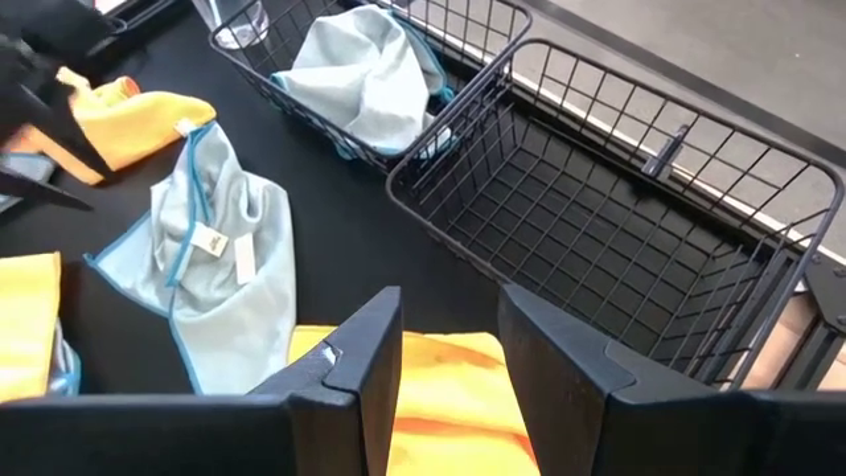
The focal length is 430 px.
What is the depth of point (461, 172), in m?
0.48
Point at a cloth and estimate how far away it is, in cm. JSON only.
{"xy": [233, 317], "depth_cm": 42.0}
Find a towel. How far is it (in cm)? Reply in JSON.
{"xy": [127, 118], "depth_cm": 49.0}
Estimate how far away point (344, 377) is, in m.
0.06
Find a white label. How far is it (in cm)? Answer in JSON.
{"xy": [209, 239], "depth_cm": 44.9}
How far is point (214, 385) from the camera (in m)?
0.40
